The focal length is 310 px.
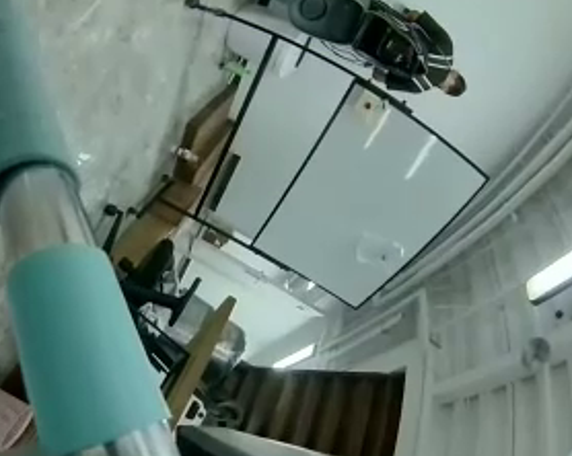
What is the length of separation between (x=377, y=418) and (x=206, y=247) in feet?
8.925

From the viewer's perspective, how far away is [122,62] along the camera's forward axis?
3.144ft

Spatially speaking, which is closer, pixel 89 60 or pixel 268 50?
pixel 89 60

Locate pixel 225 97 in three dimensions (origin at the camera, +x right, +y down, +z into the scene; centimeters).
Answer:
(-46.9, -116.2, 270.9)

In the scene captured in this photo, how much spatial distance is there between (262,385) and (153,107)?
333.4 cm

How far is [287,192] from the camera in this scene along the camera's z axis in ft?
6.356

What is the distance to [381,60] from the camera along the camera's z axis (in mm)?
1935

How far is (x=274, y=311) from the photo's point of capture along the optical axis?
4.352 meters

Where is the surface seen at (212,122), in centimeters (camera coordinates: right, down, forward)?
(-54.9, -88.2, 251.8)

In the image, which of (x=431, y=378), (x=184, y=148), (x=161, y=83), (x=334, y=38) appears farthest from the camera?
(x=431, y=378)

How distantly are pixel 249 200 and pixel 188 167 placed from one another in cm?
119.7

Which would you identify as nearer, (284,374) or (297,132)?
(297,132)

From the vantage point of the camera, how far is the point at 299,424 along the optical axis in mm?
2947

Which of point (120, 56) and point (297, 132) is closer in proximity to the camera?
point (120, 56)

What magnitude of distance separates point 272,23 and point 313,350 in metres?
3.839

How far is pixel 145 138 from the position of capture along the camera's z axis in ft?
4.984

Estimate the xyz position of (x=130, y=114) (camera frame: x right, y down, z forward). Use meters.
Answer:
(-0.625, -0.522, 1.215)

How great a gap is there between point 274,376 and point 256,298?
111.0 centimetres

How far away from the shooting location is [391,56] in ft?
6.233

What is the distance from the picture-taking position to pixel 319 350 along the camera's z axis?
4.197 metres

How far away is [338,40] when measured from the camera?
1.879m

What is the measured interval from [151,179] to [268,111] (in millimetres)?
1383

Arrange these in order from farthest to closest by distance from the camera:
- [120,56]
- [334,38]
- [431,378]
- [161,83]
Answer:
[431,378] > [334,38] > [161,83] > [120,56]
